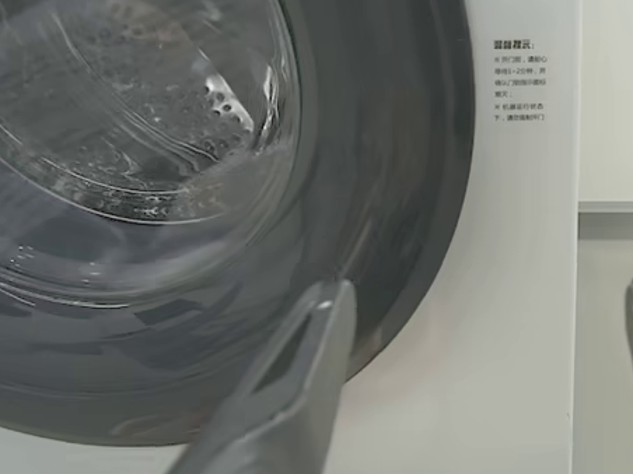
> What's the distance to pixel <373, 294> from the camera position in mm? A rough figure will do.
436 millimetres.
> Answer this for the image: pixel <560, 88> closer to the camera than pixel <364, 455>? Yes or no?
Yes.
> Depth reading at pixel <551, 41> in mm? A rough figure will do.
384 millimetres.
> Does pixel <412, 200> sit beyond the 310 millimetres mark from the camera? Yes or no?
Yes.
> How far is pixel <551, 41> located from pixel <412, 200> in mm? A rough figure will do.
122 millimetres.
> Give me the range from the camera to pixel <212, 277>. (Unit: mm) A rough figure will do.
488 millimetres.
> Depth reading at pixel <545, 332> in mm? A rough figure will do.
470 millimetres.
